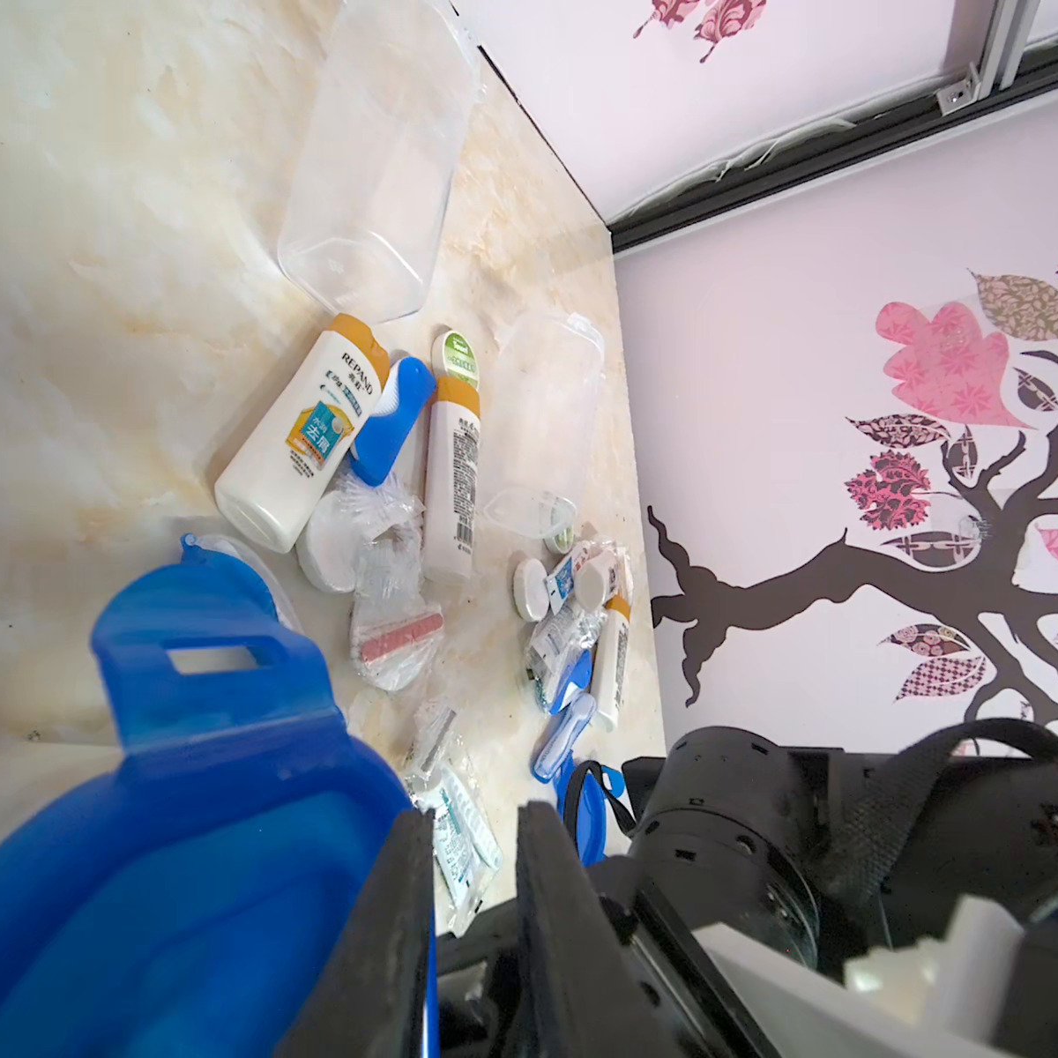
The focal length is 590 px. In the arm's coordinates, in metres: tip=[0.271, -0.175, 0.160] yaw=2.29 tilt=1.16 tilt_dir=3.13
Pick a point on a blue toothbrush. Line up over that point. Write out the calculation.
Blue toothbrush: pixel (391, 416)
Spot straight below the gripper: (38, 774)
Offset right in the image ≈ 0.141 m
Offset up in the image ≈ 0.160 m
Image right, in the arm's axes = (cos(yaw), sin(yaw)) = (cos(2.29), sin(2.29)) = (-0.659, 0.752)
Image up, in the arm's axes = (-sin(yaw), cos(yaw)) = (-0.752, -0.659)
Move = offset right × image right + offset up × image up = 0.141 × (-0.659, 0.752) + 0.160 × (-0.752, -0.659) = (-0.213, 0.001) m
Target = tip + move = (0.271, -0.175) + (-0.213, 0.001) = (0.058, -0.174) m
Distance to move = √((-0.213)² + 0.001²) = 0.213 m
Lined up already (within 0.02 m)? 0.213 ≥ 0.02, so no
